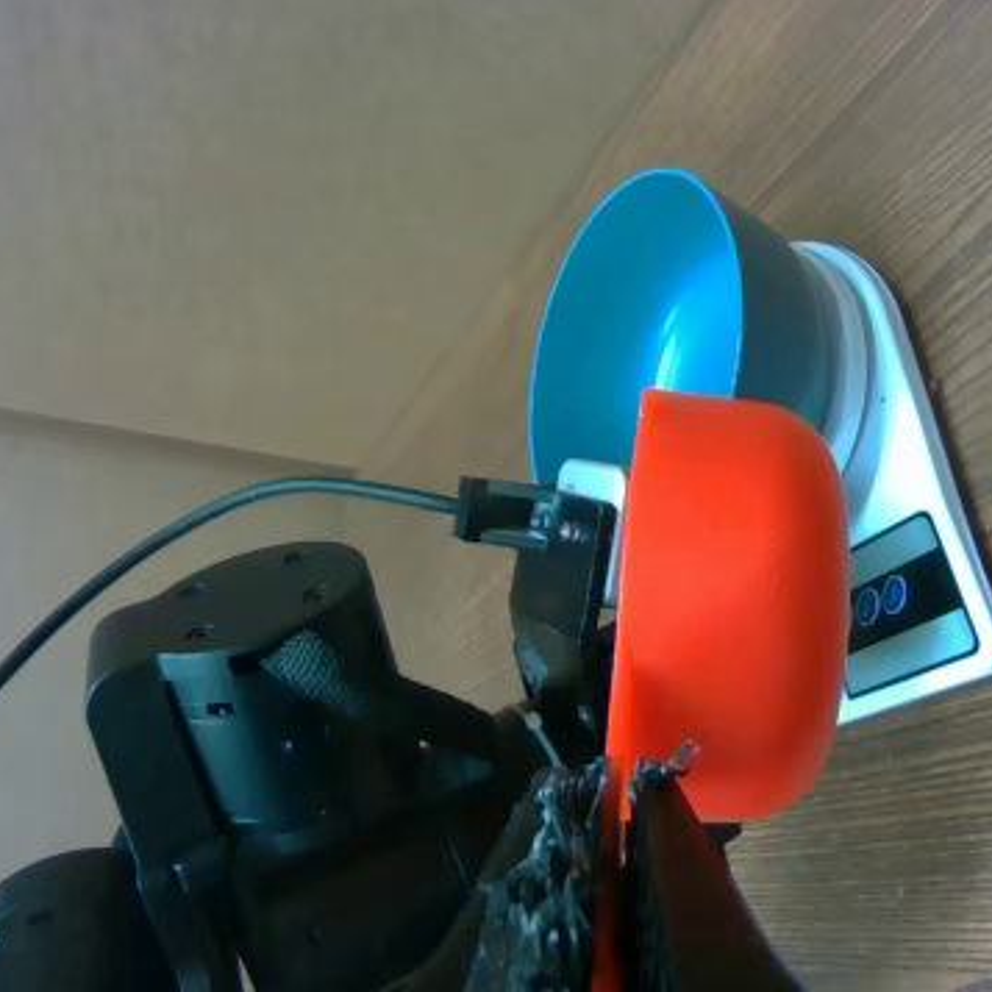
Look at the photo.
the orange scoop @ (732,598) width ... 2.9 cm
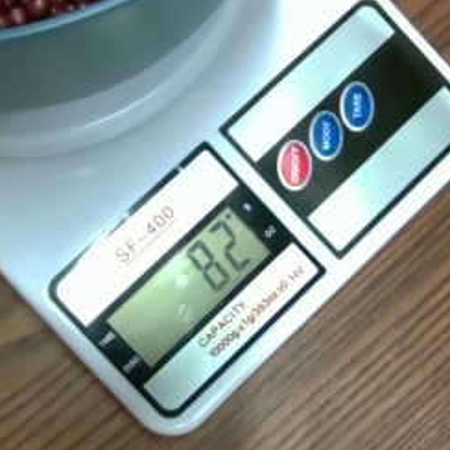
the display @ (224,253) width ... 2.0 cm
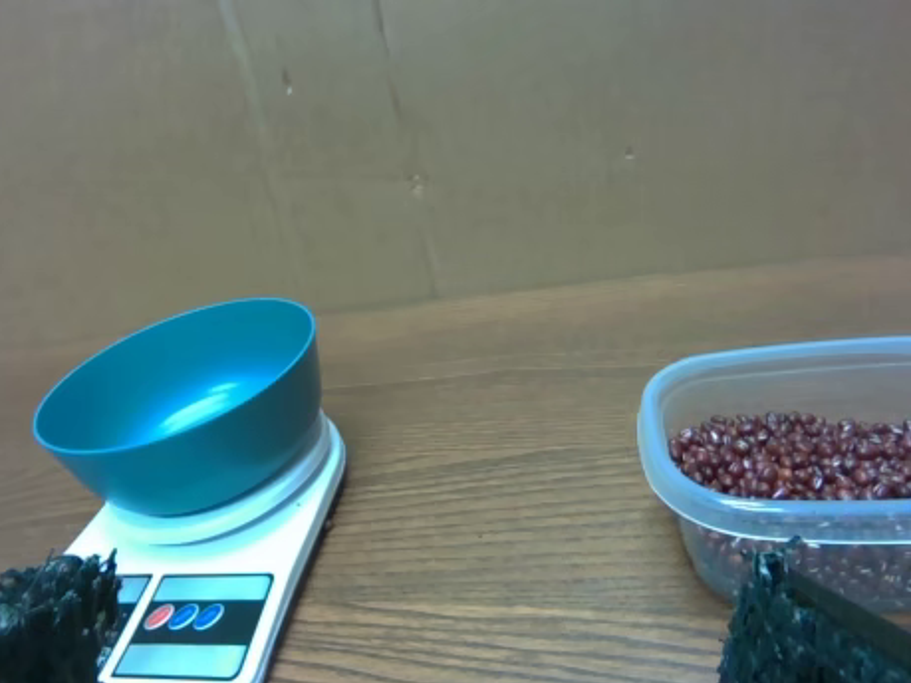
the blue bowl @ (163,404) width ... 13.8 cm
